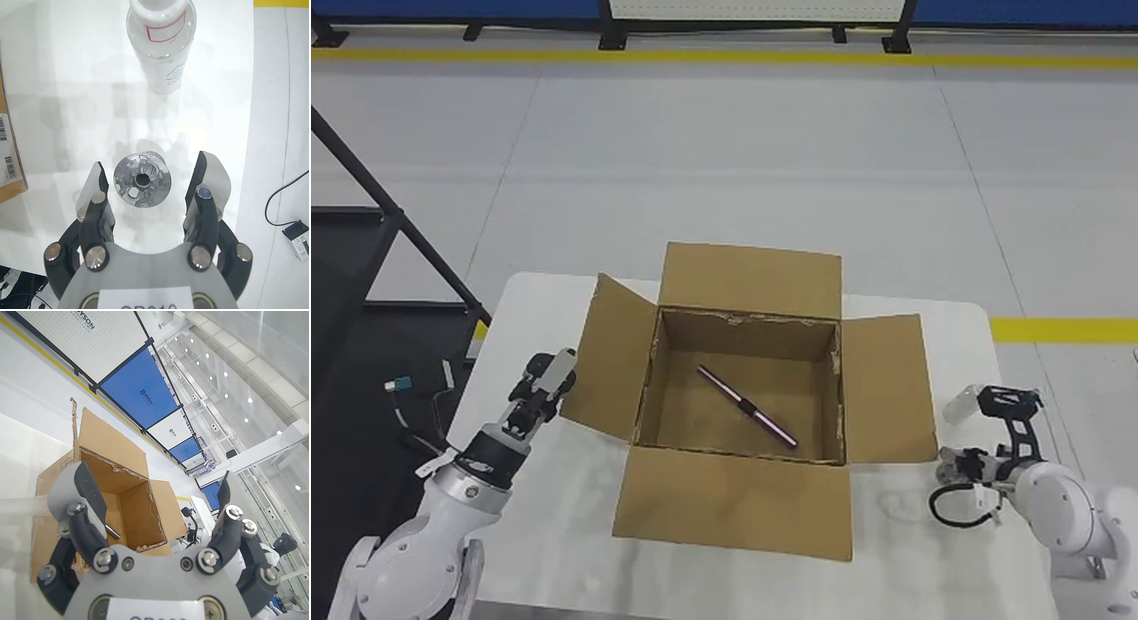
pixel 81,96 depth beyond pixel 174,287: 0.125m.
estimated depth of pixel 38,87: 0.182m.
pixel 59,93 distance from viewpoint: 0.182m.
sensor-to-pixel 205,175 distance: 0.085m.
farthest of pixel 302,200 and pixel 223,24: Pixel 302,200.
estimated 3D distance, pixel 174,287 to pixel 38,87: 0.253m.
